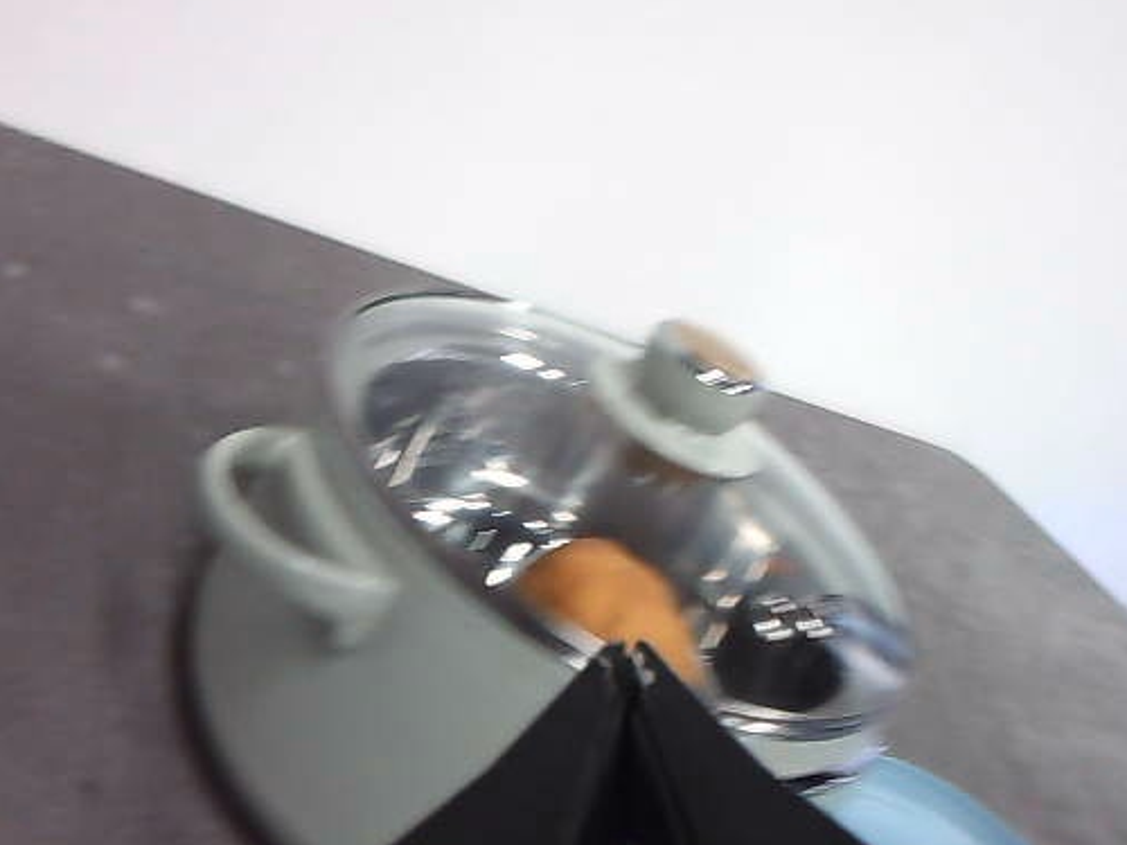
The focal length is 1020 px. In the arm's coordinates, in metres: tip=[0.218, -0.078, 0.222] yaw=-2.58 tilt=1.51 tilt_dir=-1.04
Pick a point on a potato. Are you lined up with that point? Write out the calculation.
Potato: at (605, 596)
Going straight down, the gripper lands: below the image
Offset right in the image ~ 0.048 m
Offset up in the image ~ 0.204 m
Image right, in the arm's axes = (cos(yaw), sin(yaw)) = (cos(-2.58), sin(-2.58)) = (-0.846, -0.533)
Image up, in the arm's axes = (-sin(yaw), cos(yaw)) = (0.533, -0.846)
Move = offset right * image right + offset up * image up = 0.048 * (-0.846, -0.533) + 0.204 * (0.533, -0.846) = (0.068, -0.198) m
Goal = tip + move = (0.218, -0.078) + (0.068, -0.198) = (0.286, -0.276) m
Length of the move = sqrt(0.068**2 + (-0.198)**2) = 0.209 m
Lined up (within 0.02 m)? 0.209 >= 0.02, so no
